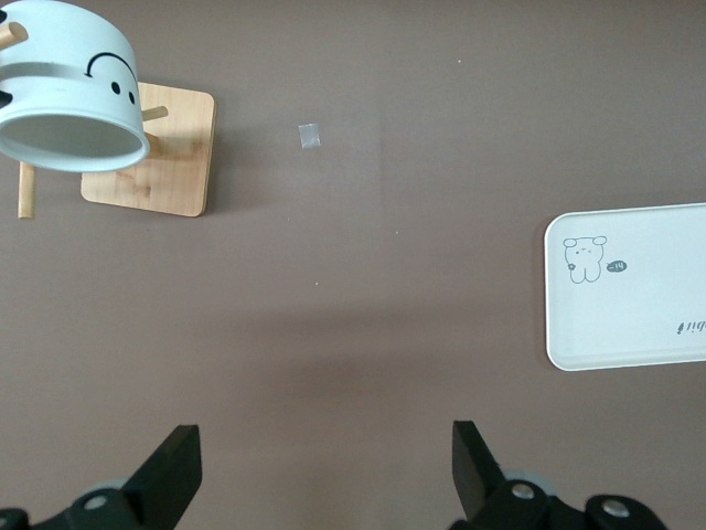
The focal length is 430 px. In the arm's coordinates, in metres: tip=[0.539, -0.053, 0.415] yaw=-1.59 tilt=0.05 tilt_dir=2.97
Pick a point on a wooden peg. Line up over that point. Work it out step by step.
Wooden peg: pixel (25, 207)
Where the gripper would land: (351, 272)
Offset right in the picture ≈ -0.247 m
Offset up in the picture ≈ 0.091 m
Picture right, in the arm's axes = (cos(yaw), sin(yaw)) = (cos(-1.59), sin(-1.59)) = (-0.019, -1.000)
Picture up, in the arm's axes = (-sin(yaw), cos(yaw)) = (1.000, -0.019)
Move = offset right × picture right + offset up × picture up = -0.247 × (-0.019, -1.000) + 0.091 × (1.000, -0.019) = (0.096, 0.245) m
Target = tip + move = (0.539, -0.053) + (0.096, 0.245) = (0.635, 0.192) m
Length of the move = √(0.096² + 0.245²) = 0.263 m
Lined up to begin with (within 0.02 m)? 0.263 ≥ 0.02, so no
